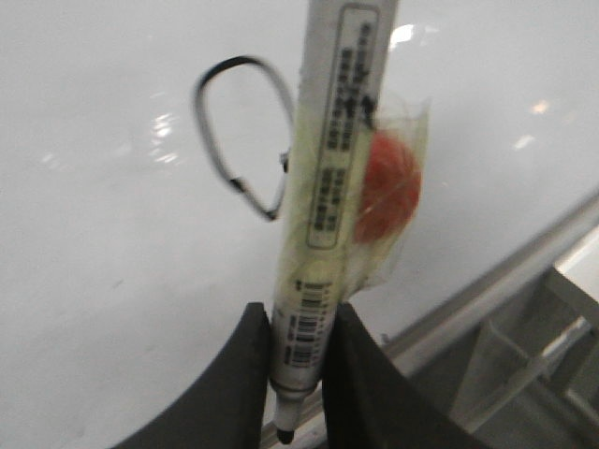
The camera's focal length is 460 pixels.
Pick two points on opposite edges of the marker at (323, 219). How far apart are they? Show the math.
True size ~ 1.5 cm
Endpoints: (284, 213), (355, 224)
Size in pixels = sqrt((355 - 284)**2 + (224 - 213)**2) = 72 px
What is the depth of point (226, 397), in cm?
7.2
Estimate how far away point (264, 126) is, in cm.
19.3
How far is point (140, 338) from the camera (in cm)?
17.2
